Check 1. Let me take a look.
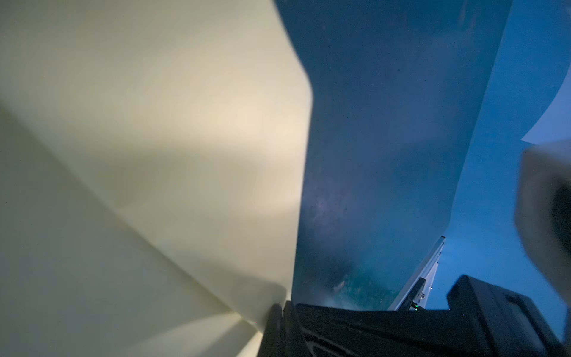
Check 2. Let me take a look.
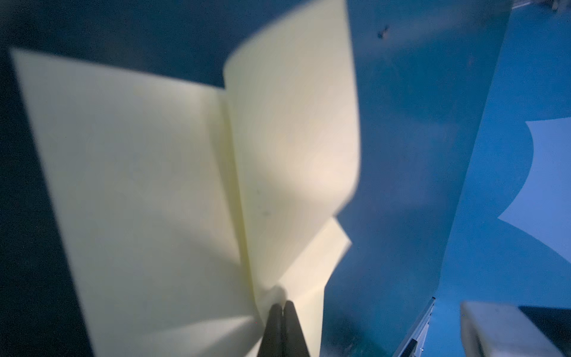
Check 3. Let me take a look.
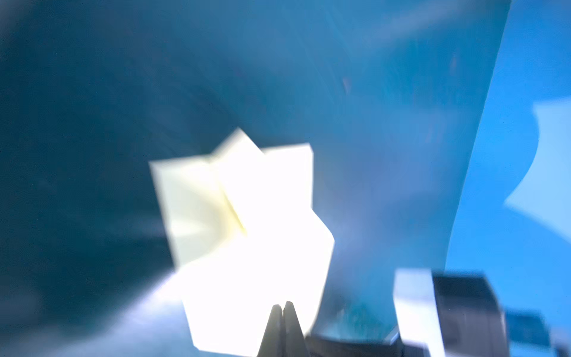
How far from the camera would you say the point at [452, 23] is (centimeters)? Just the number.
26.9

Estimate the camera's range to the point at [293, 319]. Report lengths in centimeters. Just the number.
7.8

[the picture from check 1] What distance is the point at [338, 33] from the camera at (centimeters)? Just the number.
7.9

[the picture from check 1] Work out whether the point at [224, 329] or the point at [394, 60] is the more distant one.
point at [394, 60]

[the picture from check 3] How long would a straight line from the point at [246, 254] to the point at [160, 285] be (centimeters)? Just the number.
4.9

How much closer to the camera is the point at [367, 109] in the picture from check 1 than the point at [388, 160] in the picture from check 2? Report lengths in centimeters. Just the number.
3.3

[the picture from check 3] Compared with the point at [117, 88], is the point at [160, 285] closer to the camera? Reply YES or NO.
NO

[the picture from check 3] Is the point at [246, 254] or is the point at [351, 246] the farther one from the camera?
point at [351, 246]

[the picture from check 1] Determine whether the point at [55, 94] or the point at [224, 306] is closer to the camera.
point at [55, 94]

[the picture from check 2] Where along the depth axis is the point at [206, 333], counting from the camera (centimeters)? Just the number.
7.3

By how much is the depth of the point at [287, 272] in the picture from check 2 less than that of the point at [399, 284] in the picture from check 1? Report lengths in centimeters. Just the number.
18.6

